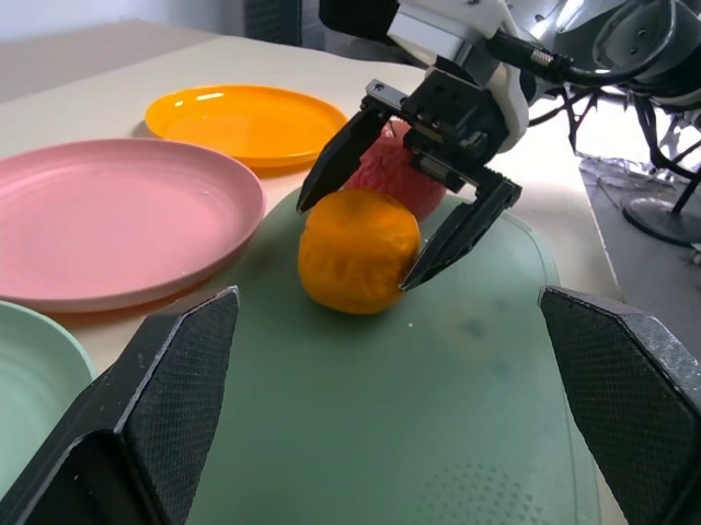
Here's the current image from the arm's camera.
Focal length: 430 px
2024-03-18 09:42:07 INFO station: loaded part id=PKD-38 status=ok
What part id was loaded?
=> PKD-38
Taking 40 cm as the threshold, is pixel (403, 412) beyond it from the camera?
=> No.
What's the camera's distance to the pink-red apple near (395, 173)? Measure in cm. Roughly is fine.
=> Approximately 27 cm.
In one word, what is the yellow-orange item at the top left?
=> plate
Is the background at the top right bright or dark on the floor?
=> bright, with glare
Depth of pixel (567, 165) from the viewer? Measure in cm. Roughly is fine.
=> Approximately 47 cm.
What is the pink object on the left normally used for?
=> serving food
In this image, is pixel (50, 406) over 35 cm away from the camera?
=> No.
